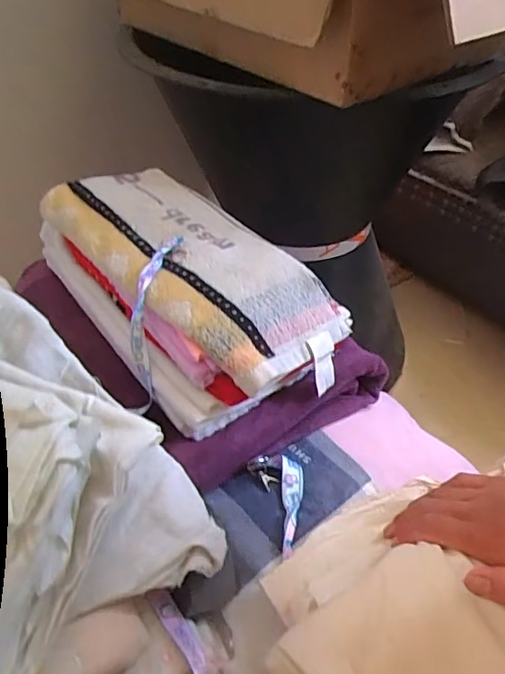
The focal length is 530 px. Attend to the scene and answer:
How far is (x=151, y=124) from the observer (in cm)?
80.7

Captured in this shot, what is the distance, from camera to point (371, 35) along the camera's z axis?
59.0cm

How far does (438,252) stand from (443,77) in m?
0.766

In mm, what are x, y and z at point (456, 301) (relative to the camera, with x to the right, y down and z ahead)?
(557, -97, 1432)

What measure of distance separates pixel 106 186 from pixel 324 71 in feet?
0.912

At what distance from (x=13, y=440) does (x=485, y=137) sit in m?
1.309

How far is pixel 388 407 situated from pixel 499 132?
97.9cm

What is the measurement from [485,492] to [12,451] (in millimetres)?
346

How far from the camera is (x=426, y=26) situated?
0.634m

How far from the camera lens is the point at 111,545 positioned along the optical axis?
1.254ft

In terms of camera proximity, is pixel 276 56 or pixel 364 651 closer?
pixel 364 651

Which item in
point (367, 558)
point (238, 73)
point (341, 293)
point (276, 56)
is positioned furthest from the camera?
point (341, 293)

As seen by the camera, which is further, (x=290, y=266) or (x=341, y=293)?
(x=341, y=293)

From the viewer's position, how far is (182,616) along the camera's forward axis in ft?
1.322

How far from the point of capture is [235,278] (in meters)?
0.498

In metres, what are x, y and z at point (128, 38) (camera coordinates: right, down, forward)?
(-0.177, -0.425, 0.748)

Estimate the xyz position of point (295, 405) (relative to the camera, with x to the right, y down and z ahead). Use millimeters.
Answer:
(41, 67, 510)

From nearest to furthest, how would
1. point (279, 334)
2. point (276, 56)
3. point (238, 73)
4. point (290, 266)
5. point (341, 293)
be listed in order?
point (279, 334) → point (290, 266) → point (276, 56) → point (238, 73) → point (341, 293)

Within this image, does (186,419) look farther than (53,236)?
No

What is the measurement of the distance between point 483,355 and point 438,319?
0.508 ft

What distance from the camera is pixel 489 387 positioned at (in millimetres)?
1250

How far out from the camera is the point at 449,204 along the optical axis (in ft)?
4.277

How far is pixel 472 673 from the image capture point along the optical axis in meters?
0.298
